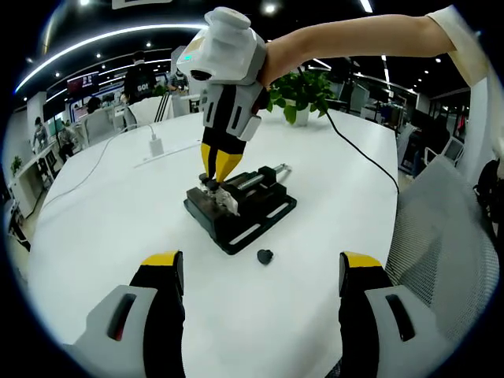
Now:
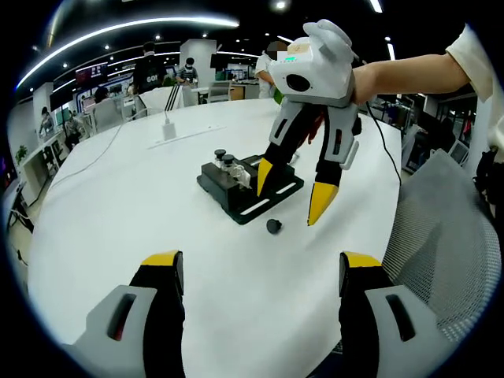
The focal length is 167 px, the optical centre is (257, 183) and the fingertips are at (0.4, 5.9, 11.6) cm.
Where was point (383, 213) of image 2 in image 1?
[381, 227]
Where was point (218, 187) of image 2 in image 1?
[204, 216]
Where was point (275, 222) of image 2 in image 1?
[266, 252]
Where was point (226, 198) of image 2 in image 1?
[213, 228]
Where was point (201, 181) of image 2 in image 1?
[188, 206]
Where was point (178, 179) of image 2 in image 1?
[165, 200]
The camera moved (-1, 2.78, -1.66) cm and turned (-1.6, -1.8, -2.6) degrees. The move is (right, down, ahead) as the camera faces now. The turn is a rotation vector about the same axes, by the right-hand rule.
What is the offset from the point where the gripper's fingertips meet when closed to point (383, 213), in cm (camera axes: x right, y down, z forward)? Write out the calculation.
Match in image 1: (381, 227)
Lens distortion: too large to triangulate
Depth by eye: about 24.1 cm
Right of the camera: about 23.4 cm
Down from the camera: about 5.7 cm
Offset = (right, down, depth) - fingertips = (23.4, 5.7, 24.1) - (0.4, 5.9, 11.6) = (23.0, -0.2, 12.5) cm
Is that point where the fingertips would close? no
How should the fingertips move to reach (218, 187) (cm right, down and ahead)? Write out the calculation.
Match in image 1: (204, 216)
Lens distortion: too large to triangulate
Depth by eye: about 22.2 cm
Right of the camera: about -5.4 cm
Down from the camera: about 0.5 cm
Offset = (right, down, depth) - fingertips = (-5.4, 0.5, 22.2) - (0.4, 5.9, 11.6) = (-5.8, -5.4, 10.6) cm
Is that point where the fingertips would close? no
